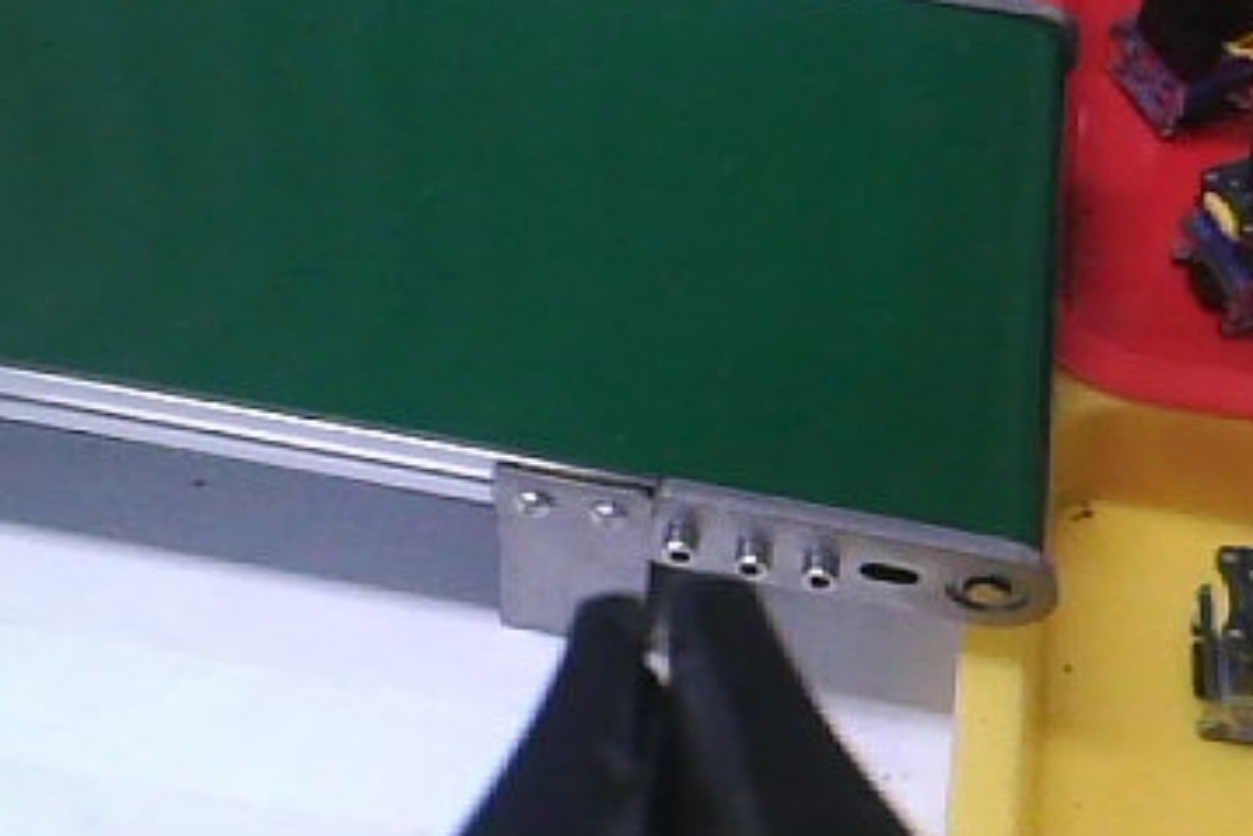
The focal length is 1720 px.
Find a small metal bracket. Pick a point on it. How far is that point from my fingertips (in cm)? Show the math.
Where the fingertips would meet: at (694, 727), depth ≈ 11.7 cm
Small metal bracket: at (579, 536), depth ≈ 35.8 cm
Forward = object depth − fingertip depth = 35.8 − 11.7 = 24.1 cm
Right of the fingertips ≈ -1.8 cm
Down from the fingertips ≈ 2.7 cm
Distance = √(forward² + right² + down²) = √(24.1² + (-1.8)² + 2.7²) = 24.3 cm
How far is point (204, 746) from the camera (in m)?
0.378
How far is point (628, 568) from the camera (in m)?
0.366
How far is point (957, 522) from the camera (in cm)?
33.9
